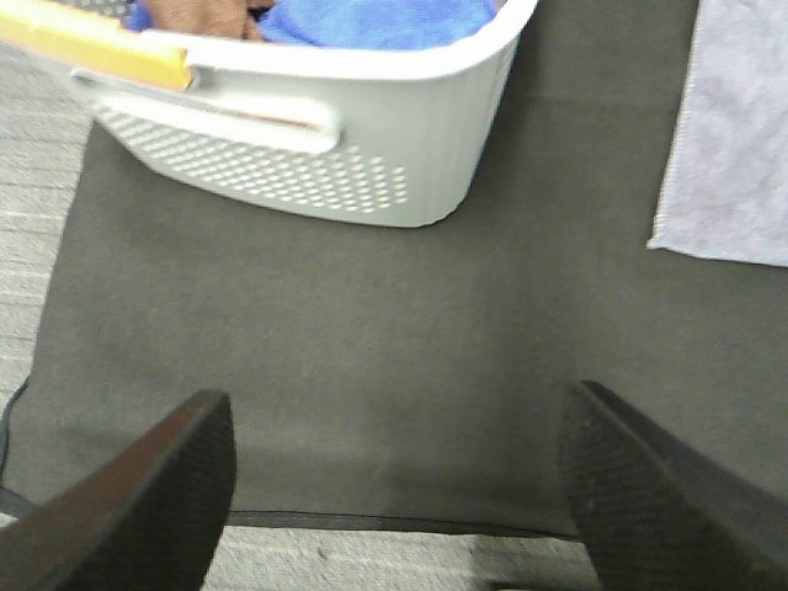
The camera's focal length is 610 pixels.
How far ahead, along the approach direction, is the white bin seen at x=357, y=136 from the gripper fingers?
about 17.1 centimeters
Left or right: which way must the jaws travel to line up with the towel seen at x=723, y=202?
right
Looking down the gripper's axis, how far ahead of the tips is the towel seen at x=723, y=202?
about 27.3 centimeters
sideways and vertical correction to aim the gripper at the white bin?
left 1.3 centimeters, up 3.2 centimeters
